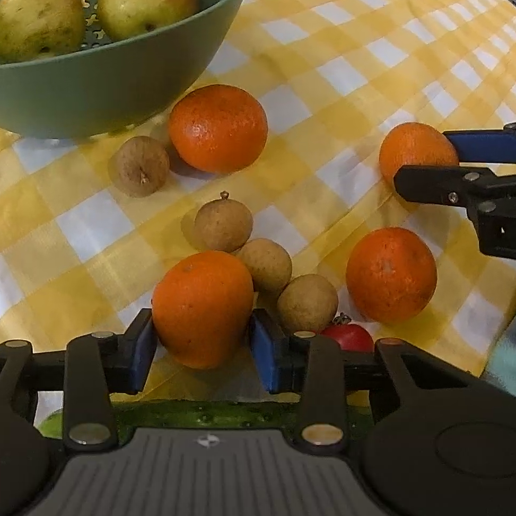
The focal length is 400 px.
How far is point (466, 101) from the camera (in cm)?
25.6
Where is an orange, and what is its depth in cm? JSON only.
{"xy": [201, 306], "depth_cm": 12.8}
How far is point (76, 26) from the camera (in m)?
0.20
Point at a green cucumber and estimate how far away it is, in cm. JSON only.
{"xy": [195, 417], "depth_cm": 12.3}
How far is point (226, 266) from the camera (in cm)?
13.7
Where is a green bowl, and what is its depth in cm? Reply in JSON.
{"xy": [79, 99], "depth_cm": 15.3}
